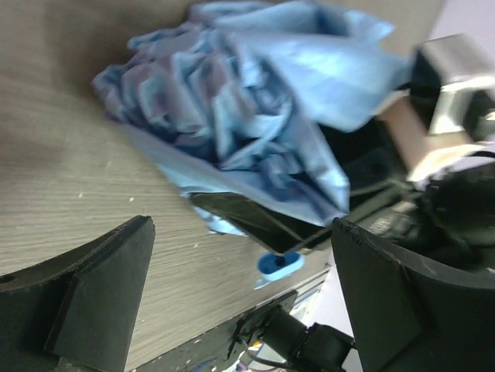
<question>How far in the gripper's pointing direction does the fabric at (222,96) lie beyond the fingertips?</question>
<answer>29 mm</answer>
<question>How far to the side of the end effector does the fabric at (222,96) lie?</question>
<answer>7 mm to the left</answer>
